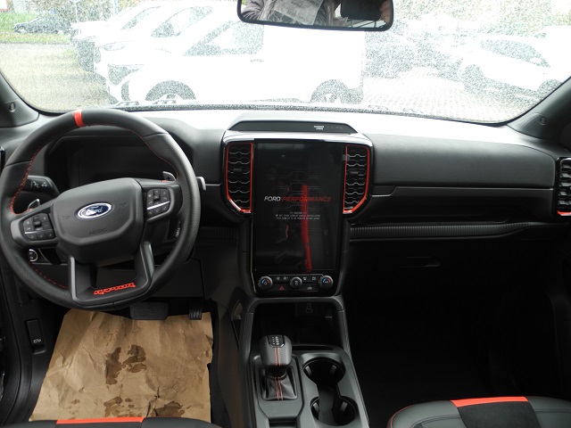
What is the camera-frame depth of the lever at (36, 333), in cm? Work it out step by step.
Edges: (32, 319), (38, 346)
Actual span across the view ≈ 7.0 cm
Span in pixels = sqrt((38 - 32)^2 + (346 - 319)^2) = 28 px
Focal length ≈ 460 px
Distance = focal length * actual span / span in pixels = 460 * 7.0 / 28 = 115.0 cm
